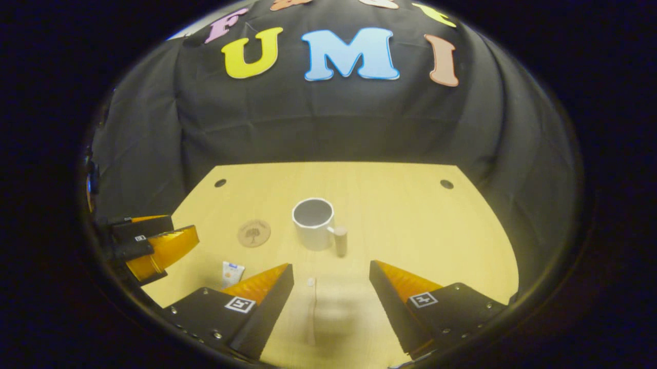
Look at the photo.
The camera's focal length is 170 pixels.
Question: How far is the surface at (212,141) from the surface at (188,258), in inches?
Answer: 28.5 in

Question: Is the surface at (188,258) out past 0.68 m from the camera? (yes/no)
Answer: no

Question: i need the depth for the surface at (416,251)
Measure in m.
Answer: 0.300 m

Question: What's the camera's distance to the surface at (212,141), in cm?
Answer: 71.6 cm

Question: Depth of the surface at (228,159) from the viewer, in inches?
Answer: 30.7 in

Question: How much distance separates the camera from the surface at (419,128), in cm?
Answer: 53.0 cm

